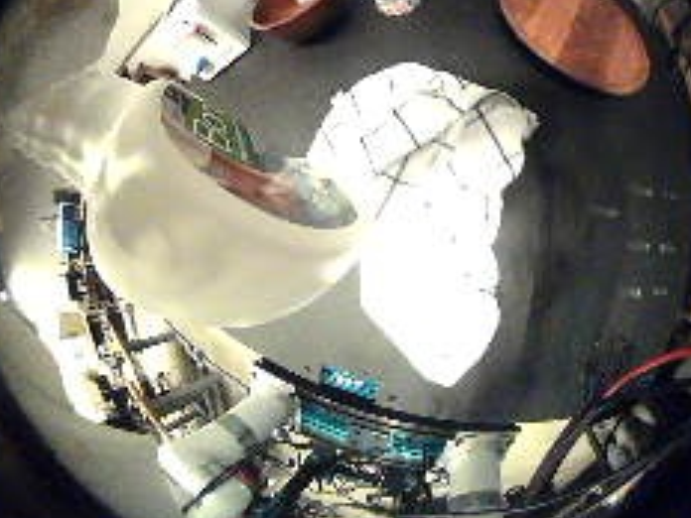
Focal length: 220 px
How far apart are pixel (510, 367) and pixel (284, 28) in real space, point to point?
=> About 56.9 cm apart.
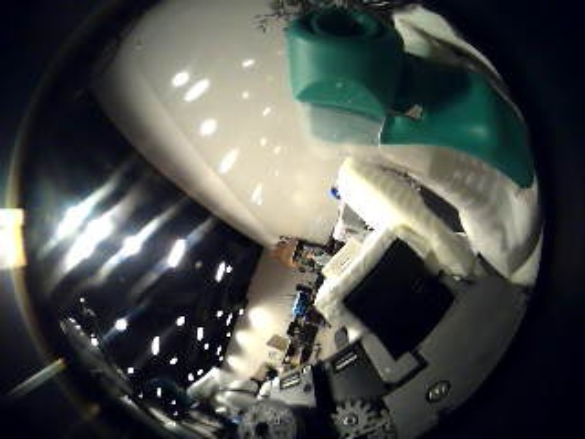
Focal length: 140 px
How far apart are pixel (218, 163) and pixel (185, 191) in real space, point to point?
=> About 241.3 cm apart.
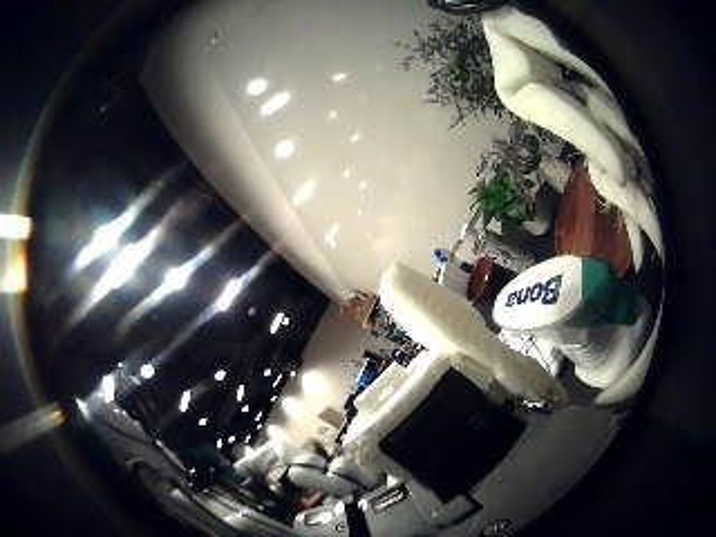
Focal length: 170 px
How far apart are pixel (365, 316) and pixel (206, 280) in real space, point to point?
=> About 302.3 cm apart.
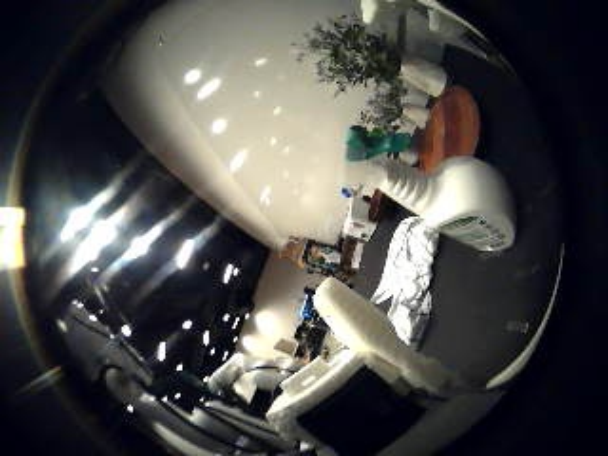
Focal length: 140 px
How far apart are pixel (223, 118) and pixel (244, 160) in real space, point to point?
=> About 44.7 cm apart.
